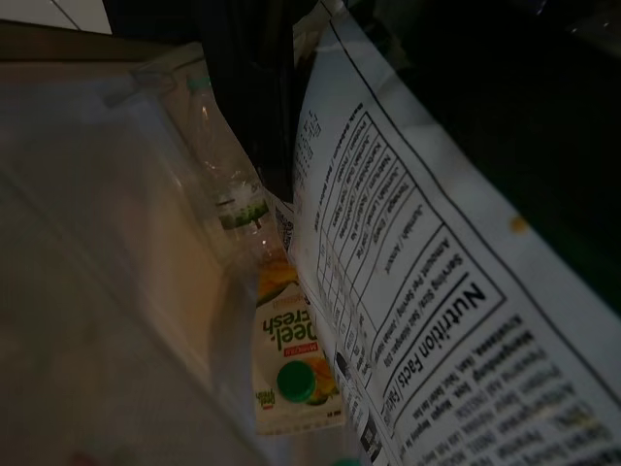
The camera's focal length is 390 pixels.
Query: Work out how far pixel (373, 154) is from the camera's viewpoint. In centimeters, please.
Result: 6.3 centimeters
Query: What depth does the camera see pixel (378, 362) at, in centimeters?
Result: 7.9 centimeters
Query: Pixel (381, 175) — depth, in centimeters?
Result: 6.3 centimeters
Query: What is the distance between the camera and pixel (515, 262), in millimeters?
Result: 63 millimeters
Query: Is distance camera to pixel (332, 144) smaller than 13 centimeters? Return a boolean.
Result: true
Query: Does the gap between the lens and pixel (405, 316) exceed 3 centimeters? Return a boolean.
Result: true
